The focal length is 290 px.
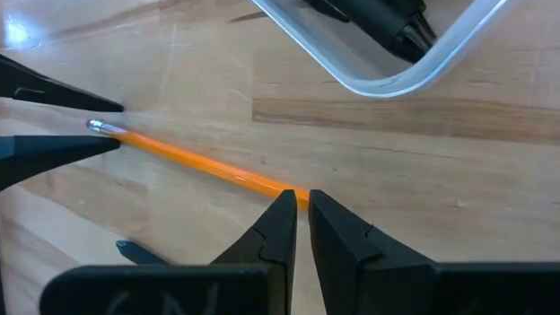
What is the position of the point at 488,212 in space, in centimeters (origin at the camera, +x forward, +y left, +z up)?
(8.8, -6.4, -1.7)

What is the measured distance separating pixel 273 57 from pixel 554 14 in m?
0.088

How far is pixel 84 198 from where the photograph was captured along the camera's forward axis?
0.231 m

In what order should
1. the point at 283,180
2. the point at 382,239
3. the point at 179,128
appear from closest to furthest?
the point at 382,239, the point at 283,180, the point at 179,128

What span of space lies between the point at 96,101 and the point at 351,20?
15.5cm

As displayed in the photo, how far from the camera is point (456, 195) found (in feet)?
0.304

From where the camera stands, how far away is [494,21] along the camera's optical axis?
0.269 ft

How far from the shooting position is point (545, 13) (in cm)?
7.6

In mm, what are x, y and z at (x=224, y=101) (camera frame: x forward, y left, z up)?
(140, 26, 27)

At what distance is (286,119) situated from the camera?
12.3 cm

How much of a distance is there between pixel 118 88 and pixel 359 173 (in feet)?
0.535

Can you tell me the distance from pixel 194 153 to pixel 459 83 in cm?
12.3

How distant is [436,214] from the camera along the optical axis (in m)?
0.096

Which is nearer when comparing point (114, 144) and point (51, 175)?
point (114, 144)

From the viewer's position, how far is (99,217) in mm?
222

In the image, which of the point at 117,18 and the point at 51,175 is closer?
the point at 117,18

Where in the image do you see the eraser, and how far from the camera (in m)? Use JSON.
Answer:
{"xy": [92, 125], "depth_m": 0.207}

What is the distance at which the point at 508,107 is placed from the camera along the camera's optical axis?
0.083m
